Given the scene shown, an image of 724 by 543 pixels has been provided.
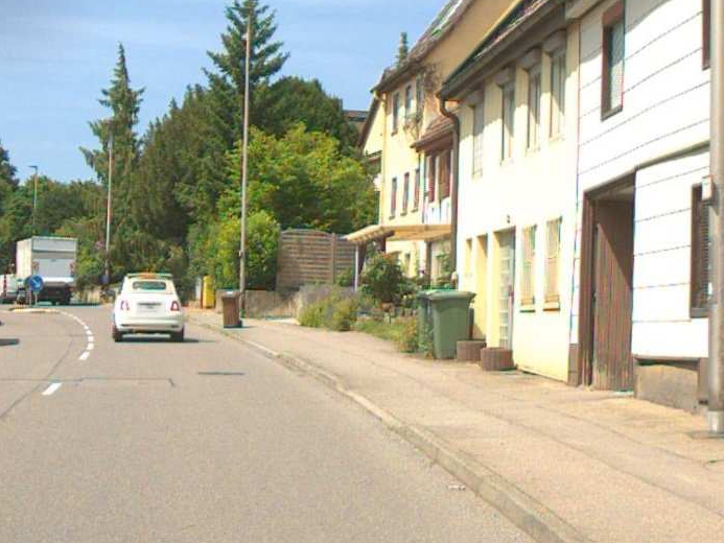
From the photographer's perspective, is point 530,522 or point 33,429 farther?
point 33,429

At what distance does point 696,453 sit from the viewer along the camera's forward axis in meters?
13.1

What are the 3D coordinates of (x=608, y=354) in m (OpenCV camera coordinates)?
(3.12, 1.00, 21.56)

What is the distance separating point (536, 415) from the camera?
16883 millimetres

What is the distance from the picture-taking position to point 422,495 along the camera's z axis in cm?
1191

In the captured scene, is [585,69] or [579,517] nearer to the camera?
[579,517]

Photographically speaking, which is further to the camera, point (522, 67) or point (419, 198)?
point (419, 198)

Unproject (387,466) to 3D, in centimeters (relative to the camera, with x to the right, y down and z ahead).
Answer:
(20, 150, 1369)

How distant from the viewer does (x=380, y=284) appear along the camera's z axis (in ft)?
132

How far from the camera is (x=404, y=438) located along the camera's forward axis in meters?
16.0

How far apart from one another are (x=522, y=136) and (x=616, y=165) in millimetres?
5290

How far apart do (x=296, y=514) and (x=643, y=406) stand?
7.23 m

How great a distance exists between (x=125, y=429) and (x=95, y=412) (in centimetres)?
191

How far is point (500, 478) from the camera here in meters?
11.8

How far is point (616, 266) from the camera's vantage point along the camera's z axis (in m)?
21.6

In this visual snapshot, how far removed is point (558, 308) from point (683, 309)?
6.01 m

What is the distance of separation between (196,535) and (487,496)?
277 centimetres

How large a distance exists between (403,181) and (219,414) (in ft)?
108

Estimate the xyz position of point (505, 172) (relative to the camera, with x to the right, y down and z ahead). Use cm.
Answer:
(225, -149, 2672)

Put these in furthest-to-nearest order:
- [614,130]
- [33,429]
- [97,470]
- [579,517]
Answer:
[614,130]
[33,429]
[97,470]
[579,517]

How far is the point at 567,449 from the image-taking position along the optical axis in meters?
13.6

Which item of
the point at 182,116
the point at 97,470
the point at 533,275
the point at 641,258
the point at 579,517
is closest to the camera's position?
the point at 579,517

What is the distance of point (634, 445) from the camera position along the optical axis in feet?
45.6
